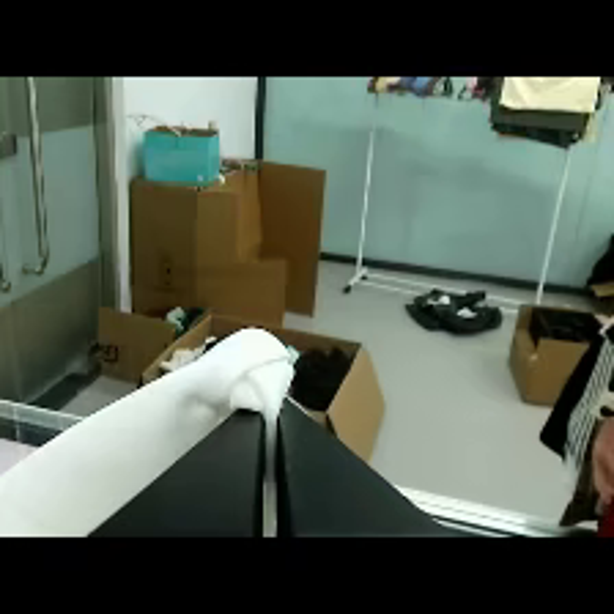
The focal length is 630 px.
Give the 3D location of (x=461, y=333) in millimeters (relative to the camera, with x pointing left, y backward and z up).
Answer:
(-999, -3230, 19)

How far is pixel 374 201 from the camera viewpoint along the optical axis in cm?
348.5

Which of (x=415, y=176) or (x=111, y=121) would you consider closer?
(x=111, y=121)

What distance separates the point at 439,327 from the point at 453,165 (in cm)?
84.9

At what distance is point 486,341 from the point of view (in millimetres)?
3238

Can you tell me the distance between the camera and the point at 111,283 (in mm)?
2472

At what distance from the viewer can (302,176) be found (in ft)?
9.754

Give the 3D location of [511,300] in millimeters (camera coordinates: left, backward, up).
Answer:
(-1341, -3459, 202)

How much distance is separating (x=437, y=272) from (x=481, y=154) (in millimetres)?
668

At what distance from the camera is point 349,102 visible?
3303 mm

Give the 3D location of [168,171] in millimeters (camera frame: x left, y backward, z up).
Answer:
(389, -2471, 652)

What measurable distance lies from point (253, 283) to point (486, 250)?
1429 mm

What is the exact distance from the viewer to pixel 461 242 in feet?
11.315

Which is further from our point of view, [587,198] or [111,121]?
[587,198]

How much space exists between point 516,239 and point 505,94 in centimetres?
98.2

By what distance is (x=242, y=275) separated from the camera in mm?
2749

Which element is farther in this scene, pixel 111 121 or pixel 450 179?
pixel 450 179

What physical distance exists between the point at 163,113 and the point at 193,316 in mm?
837

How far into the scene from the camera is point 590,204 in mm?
3165

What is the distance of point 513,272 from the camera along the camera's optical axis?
11.241ft

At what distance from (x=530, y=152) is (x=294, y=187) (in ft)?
3.984
